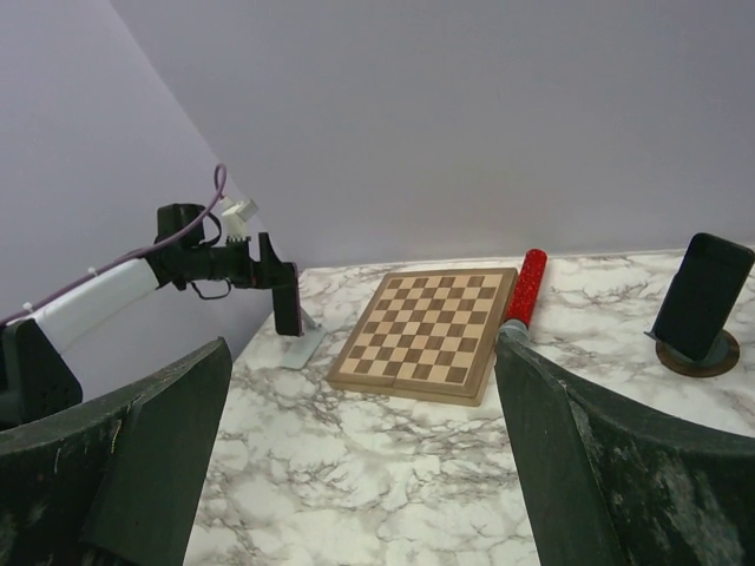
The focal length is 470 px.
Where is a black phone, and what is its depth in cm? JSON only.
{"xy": [711, 276], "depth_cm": 53.1}
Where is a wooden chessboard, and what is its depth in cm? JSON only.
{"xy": [420, 342], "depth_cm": 80.4}
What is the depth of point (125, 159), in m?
0.894
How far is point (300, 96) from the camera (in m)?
0.867
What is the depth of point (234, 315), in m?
1.091
